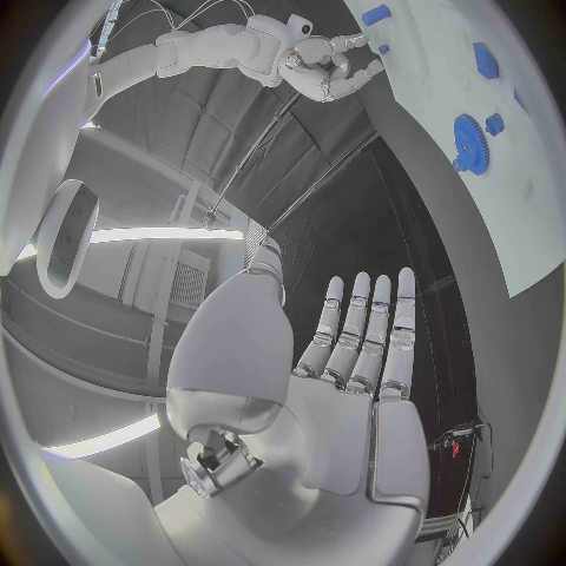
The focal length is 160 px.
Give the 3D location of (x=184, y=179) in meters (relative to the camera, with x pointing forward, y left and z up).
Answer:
(2.117, 1.636, 1.353)

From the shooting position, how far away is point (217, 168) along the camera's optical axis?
1033mm

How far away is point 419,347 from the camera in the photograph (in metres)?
0.572

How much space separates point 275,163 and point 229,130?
37.6 centimetres

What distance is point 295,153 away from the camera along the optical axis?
997 millimetres

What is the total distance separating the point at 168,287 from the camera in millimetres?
1571

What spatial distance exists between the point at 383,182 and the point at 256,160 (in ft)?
2.795

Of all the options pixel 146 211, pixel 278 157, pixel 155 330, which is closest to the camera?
pixel 278 157

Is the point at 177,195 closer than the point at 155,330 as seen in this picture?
No

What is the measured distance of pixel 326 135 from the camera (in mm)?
886

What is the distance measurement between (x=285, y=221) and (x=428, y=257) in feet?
3.178

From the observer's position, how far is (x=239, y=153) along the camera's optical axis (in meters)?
0.978

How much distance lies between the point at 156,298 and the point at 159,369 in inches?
26.95

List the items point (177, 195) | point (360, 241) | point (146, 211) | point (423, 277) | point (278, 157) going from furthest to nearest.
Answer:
point (177, 195)
point (146, 211)
point (278, 157)
point (360, 241)
point (423, 277)

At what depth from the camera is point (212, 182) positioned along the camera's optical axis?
1110 millimetres

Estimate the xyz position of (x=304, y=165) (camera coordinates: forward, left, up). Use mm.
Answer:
(1056, -145, 692)

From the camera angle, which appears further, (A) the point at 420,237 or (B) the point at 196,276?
(B) the point at 196,276

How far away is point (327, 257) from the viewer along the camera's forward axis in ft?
2.989

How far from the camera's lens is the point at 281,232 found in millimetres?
1221

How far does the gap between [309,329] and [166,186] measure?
8.663ft

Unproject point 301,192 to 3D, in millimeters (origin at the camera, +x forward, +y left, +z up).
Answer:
(1210, -130, 584)

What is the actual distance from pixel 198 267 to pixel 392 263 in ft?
6.955
